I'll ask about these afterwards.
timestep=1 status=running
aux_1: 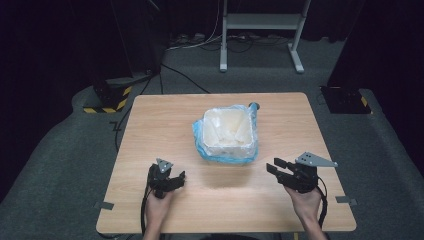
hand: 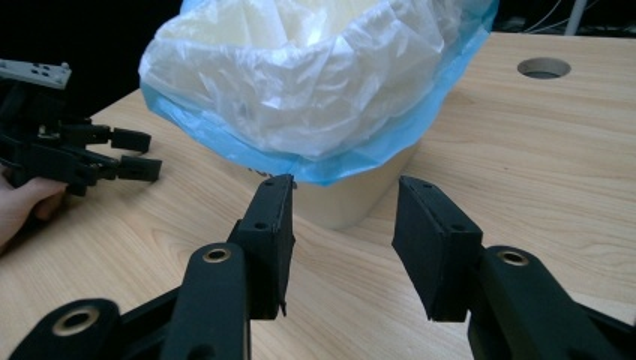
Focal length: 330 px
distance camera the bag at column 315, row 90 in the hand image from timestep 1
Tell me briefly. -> It's 151 mm away.
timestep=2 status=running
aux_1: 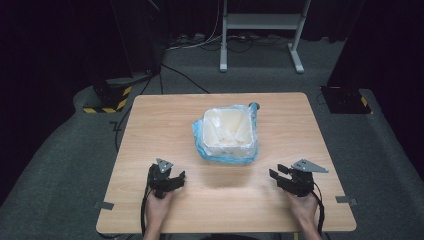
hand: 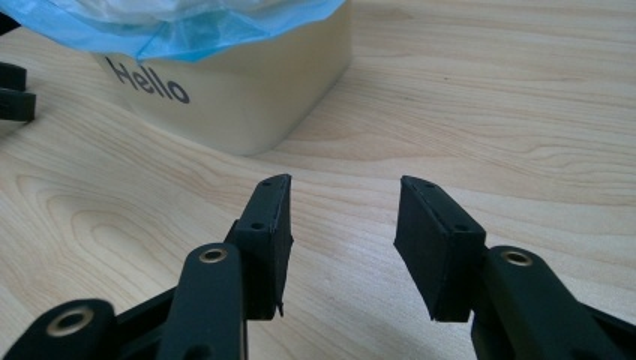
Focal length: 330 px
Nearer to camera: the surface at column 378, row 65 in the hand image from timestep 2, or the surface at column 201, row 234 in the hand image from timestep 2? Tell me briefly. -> The surface at column 201, row 234 in the hand image from timestep 2, I think.
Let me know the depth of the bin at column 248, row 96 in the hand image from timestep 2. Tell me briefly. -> Somewhere near 175 mm.
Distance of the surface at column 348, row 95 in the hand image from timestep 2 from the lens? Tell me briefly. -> Depth: 233 mm.
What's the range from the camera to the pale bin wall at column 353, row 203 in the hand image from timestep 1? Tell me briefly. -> 236 mm from the camera.
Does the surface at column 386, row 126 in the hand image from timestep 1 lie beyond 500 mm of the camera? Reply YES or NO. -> NO
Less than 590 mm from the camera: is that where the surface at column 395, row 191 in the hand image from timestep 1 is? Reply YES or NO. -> YES
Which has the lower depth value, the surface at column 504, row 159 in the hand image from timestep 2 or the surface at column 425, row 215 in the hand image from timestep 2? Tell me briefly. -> It's the surface at column 425, row 215 in the hand image from timestep 2.
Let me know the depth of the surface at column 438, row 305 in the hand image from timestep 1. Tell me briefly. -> Looks like 77 mm.
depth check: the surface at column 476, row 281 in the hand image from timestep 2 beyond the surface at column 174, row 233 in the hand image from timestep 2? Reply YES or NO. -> NO
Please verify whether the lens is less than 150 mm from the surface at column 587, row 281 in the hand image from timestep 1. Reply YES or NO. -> NO
